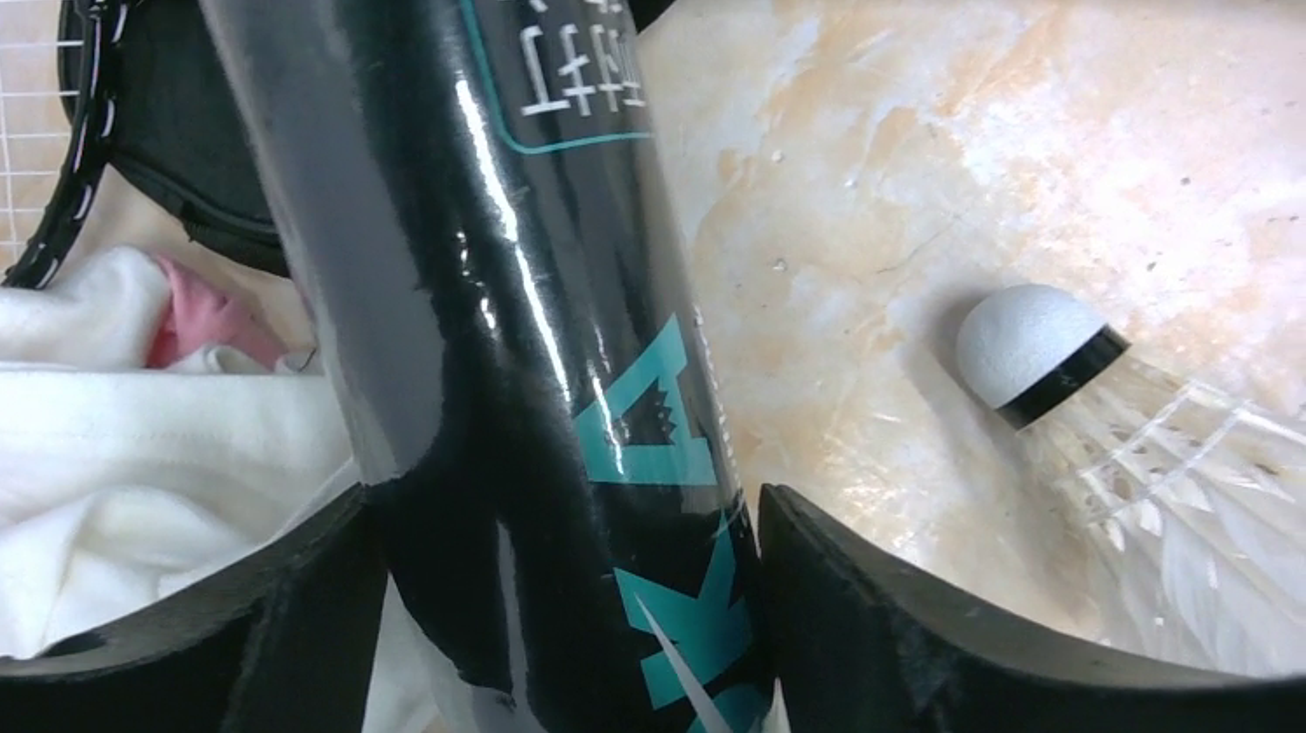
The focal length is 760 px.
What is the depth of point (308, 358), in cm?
18.5
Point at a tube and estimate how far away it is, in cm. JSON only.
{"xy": [444, 103], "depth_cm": 9.2}
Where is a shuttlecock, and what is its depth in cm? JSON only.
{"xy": [1168, 465], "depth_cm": 13.2}
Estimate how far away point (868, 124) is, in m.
0.166
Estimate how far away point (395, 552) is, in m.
0.117
